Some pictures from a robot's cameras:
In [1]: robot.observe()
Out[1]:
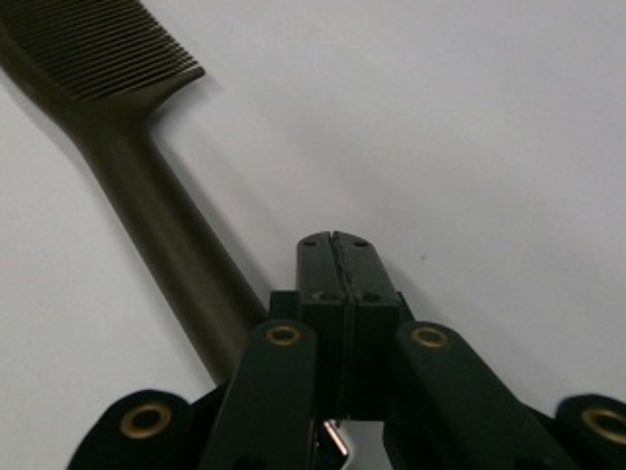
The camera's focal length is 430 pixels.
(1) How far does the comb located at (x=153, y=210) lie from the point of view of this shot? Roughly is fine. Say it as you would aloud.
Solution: Four inches.
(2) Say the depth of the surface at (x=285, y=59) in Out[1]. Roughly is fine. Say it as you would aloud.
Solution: Six inches.
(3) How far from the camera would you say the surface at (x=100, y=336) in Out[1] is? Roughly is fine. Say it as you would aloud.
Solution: Four inches.
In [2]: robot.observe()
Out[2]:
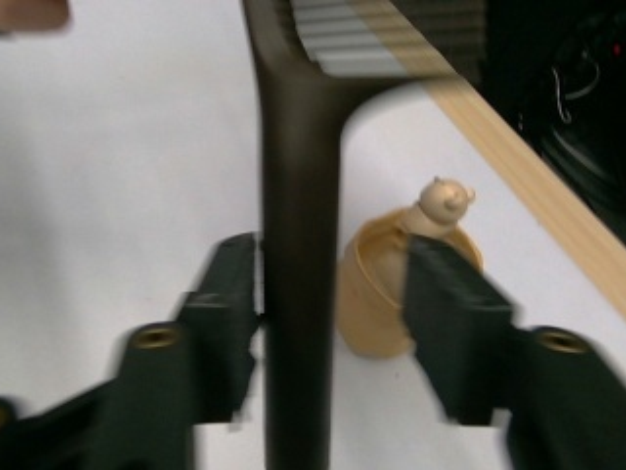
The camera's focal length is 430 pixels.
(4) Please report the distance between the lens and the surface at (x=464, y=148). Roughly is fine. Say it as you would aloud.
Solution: Sixteen inches.
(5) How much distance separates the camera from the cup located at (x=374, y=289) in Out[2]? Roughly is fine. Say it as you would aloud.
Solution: Nine inches.
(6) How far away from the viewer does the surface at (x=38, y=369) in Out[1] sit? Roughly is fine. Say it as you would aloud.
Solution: Four inches.
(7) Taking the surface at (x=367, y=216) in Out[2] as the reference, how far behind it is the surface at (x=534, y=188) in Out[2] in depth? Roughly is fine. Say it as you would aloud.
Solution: Four inches.
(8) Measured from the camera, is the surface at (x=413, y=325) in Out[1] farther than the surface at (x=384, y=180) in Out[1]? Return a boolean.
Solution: False
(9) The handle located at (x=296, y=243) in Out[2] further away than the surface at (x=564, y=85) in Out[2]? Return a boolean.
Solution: False
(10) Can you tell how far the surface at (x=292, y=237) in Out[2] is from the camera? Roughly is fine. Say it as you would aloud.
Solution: Three inches.
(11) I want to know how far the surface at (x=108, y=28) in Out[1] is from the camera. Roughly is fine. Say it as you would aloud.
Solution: Five inches.
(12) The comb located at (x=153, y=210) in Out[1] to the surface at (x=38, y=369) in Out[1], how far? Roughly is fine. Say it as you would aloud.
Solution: Two inches.
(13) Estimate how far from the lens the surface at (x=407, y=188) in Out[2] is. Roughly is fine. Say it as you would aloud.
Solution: Fifteen inches.
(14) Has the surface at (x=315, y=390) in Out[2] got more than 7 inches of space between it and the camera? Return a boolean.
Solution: False
